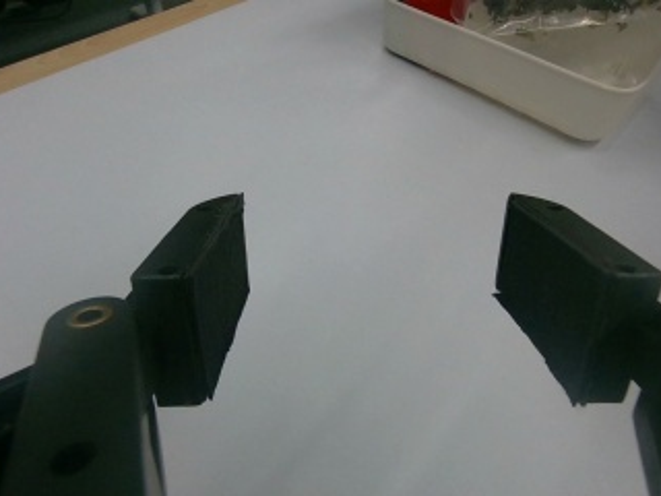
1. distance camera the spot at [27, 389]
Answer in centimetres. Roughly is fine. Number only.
6
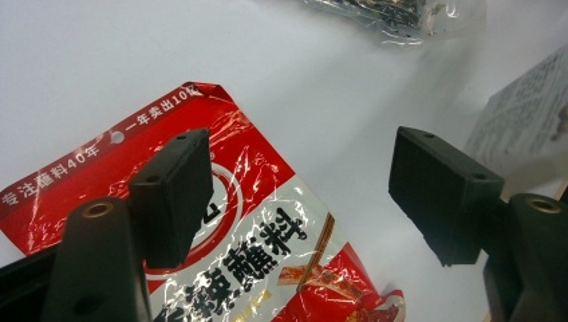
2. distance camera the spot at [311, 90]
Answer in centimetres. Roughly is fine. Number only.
24
